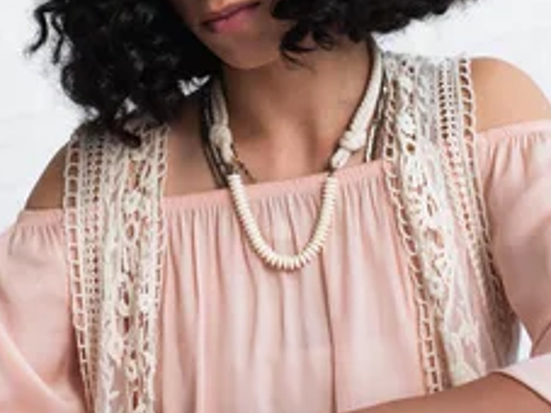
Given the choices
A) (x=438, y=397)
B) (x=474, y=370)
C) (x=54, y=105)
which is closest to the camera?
(x=438, y=397)

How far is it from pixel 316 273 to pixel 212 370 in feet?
0.46

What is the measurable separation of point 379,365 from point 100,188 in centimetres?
34

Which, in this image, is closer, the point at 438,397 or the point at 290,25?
the point at 438,397

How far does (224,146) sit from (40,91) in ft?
2.83

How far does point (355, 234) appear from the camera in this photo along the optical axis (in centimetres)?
173

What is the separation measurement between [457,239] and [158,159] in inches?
12.8

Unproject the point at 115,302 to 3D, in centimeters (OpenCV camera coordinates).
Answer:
(-16, 9, 176)

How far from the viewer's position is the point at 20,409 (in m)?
1.77

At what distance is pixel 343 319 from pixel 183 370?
0.17m

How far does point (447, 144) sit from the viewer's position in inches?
67.9

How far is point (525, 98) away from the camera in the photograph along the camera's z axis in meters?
1.74

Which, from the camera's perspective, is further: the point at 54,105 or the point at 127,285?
the point at 54,105

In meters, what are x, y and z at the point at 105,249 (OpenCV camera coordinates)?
(-0.17, 0.04, 1.78)

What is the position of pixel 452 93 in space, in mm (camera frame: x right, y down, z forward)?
(172, -110, 1752)

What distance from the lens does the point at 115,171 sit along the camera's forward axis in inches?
71.8

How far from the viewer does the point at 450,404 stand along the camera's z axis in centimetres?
141

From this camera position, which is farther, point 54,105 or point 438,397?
point 54,105

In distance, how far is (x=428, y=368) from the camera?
1707mm

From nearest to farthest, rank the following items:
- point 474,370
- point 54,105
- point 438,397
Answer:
point 438,397
point 474,370
point 54,105

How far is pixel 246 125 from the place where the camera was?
1818 mm

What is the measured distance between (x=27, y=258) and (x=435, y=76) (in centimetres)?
44

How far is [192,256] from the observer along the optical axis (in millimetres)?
1773
